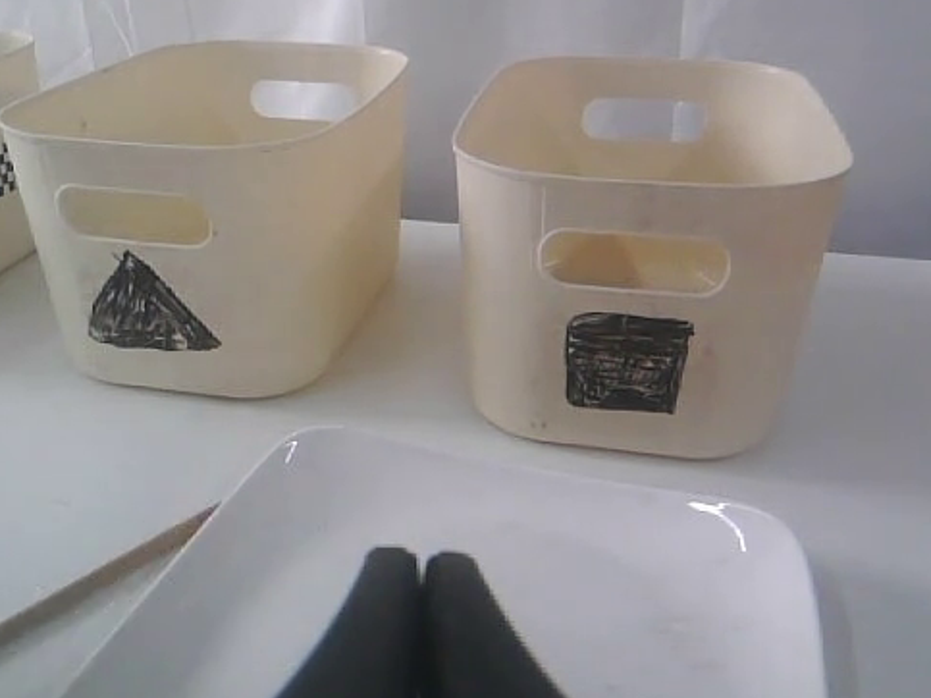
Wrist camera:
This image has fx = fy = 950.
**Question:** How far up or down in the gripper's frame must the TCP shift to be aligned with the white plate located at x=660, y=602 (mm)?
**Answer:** down: 142mm

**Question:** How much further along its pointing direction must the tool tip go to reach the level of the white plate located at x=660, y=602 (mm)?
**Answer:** roughly 209mm

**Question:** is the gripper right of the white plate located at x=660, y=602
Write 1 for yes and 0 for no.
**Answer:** 0

